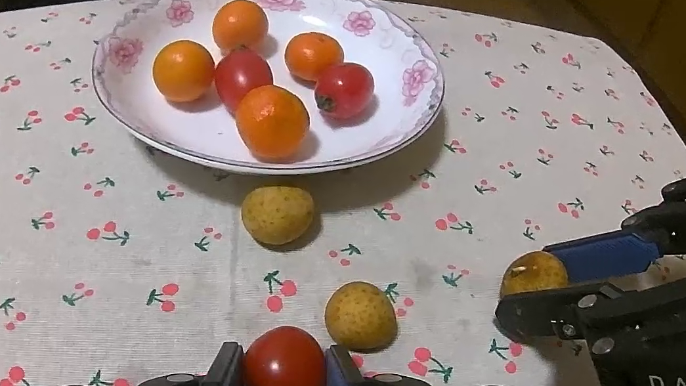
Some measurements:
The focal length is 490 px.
If a horizontal line sweeps up the photo from its bottom edge, which would it touch first, the yellow fruit near (360, 315) or the orange near (184, 65)?
[1] the orange
[2] the yellow fruit
Answer: [2] the yellow fruit
Scanning the image column by column from right to left, which do you reach first, the yellow fruit near (360, 315) or the orange near (184, 65)?
[1] the yellow fruit
[2] the orange
Answer: [1] the yellow fruit
If the orange near (184, 65) were moved halfway toward the yellow fruit near (360, 315), would it then be right of the yellow fruit near (360, 315) in the camera's view?
[1] no
[2] yes
Answer: [1] no
If the orange near (184, 65) were picked up and set down right beside the red tomato near (283, 359), would it have moved mostly toward the camera or away from the camera?
[1] away from the camera
[2] toward the camera
Answer: [2] toward the camera
